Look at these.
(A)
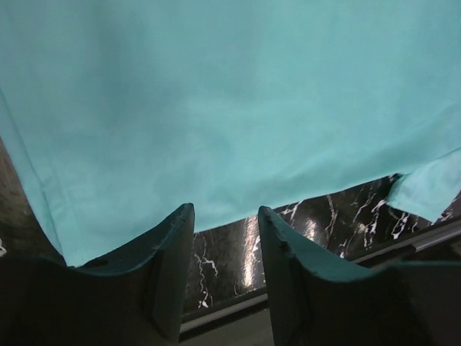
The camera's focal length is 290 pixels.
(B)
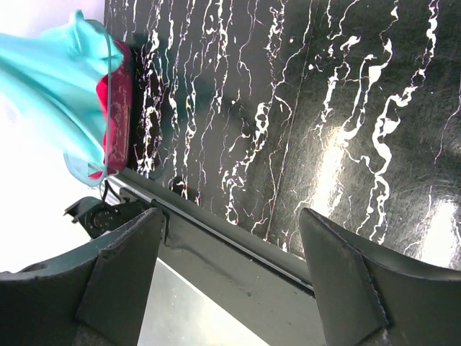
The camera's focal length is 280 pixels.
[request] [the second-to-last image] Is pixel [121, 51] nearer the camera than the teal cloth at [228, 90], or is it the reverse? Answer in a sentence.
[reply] Between pixel [121, 51] and the teal cloth at [228, 90], the lens is nearest to pixel [121, 51].
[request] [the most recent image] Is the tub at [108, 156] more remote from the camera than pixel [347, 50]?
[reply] yes
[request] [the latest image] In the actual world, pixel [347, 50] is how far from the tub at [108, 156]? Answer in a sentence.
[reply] The real-world distance between pixel [347, 50] and the tub at [108, 156] is approximately 20.2 inches.
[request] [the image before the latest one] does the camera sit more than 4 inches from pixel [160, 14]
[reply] yes
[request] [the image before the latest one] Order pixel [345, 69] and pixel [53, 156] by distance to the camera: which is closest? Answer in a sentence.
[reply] From the camera's viewpoint, the closer of pixel [345, 69] and pixel [53, 156] is pixel [53, 156].
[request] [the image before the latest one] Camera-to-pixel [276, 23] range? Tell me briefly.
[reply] Pixel [276, 23] is at a depth of 7.9 inches.
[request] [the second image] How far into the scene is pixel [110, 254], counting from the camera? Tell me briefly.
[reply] The camera depth at pixel [110, 254] is 3.4 inches.
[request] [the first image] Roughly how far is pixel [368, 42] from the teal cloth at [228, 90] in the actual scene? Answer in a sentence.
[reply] The segment joining pixel [368, 42] and the teal cloth at [228, 90] has a length of 5.1 inches.
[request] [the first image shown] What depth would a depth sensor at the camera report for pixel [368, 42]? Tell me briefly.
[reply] The distance from the camera to pixel [368, 42] is 9.4 inches.
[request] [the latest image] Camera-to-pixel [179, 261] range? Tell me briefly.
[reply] Measured from the camera, pixel [179, 261] is 23.0 inches away.
